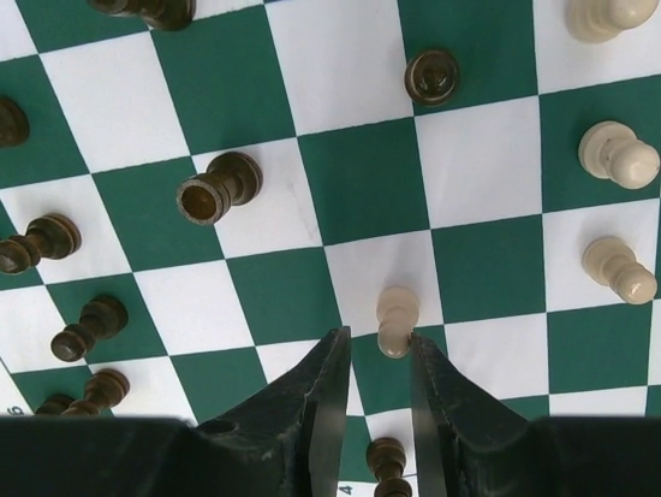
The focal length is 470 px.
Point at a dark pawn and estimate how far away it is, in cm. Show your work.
Position in the image: (102, 315)
Endpoints: (61, 359), (118, 302)
Size in the image = √((118 − 61)² + (359 − 302)²) = 81 px
Real size ≈ 2.7 cm
Distance from the camera = focal length × real size / size in the image = 470 × 2.7 / 81 = 15.7 cm
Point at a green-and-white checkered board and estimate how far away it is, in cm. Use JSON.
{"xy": [465, 203], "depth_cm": 15.4}
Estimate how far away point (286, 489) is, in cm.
6.0
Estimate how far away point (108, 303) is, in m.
0.175
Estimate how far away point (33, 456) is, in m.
0.032
